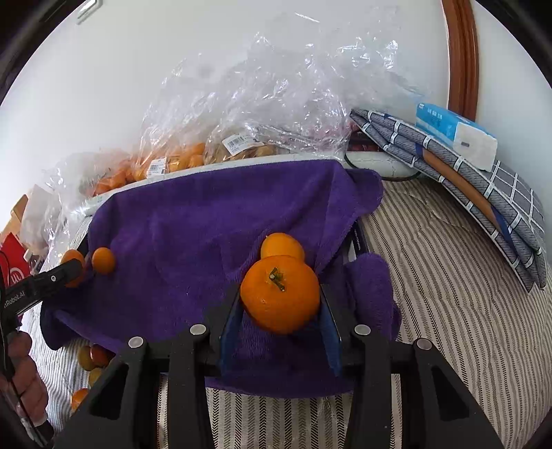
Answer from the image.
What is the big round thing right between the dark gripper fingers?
It is an orange, a citrus fruit.
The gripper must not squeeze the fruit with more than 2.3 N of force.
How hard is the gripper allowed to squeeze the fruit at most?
It may squeeze with at most 2.3 N of force.
Depth of the point at (x=329, y=190) from the viewer in centimeters?
19.7 cm.
How long would a straight line from the smaller orange at (x=282, y=245) to the purple towel at (x=207, y=221) be in centimeters?
Somewhere around 10.6 cm.
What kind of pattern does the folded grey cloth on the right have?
A checked pattern
Which is closer to where the photo was taken from, the point at (x=192, y=115) or the purple towel at (x=207, y=221)?
It's the purple towel at (x=207, y=221).
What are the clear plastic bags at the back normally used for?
Carrying or storing things
Find out if the smaller orange at (x=282, y=245) is farther than 6 cm from the camera
Answer yes or no.
Yes
